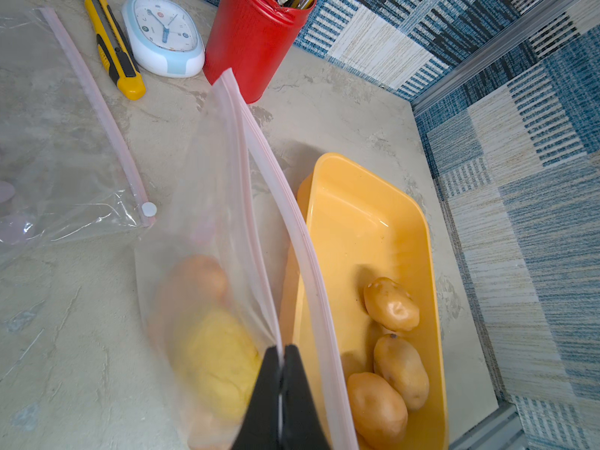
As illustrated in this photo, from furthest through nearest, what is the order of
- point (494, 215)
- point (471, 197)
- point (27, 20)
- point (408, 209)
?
point (471, 197) > point (494, 215) > point (408, 209) > point (27, 20)

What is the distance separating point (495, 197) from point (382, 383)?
0.530 metres

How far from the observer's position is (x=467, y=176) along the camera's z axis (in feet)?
2.234

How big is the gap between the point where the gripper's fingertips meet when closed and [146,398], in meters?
0.223

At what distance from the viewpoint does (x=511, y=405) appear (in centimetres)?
57.4

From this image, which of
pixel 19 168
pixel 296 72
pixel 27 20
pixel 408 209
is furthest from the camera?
pixel 296 72

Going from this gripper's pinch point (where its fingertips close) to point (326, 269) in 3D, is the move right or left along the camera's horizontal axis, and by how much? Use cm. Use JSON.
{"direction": "right", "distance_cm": 4.5}

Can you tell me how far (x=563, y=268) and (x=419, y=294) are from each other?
0.335 meters

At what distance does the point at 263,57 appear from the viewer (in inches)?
12.79

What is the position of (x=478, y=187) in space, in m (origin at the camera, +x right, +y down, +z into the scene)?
(0.441, -0.088, 0.659)

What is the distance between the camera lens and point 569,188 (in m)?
0.526

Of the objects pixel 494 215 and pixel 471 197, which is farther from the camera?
pixel 471 197

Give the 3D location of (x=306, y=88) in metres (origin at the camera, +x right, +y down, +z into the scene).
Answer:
(0.011, -0.260, 0.507)

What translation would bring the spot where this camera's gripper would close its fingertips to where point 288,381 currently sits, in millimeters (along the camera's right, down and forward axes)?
(4, -4, -20)

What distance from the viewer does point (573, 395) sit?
51.0 cm

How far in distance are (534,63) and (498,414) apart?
693 mm

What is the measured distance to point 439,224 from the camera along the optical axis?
0.643 meters

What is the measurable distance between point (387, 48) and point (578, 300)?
612 mm

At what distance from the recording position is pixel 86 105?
269 millimetres

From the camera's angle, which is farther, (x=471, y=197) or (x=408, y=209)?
(x=471, y=197)

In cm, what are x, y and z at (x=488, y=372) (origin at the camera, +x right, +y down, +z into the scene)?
(38.9, 28.7, 56.2)

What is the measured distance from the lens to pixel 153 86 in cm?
32.1

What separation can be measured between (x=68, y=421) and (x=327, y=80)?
63.8 centimetres

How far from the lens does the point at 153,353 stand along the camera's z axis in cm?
24.4

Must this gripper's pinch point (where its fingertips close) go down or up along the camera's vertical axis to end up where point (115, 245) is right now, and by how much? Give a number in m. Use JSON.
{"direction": "up", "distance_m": 0.028}

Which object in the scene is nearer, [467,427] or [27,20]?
[27,20]

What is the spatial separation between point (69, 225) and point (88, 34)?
0.787ft
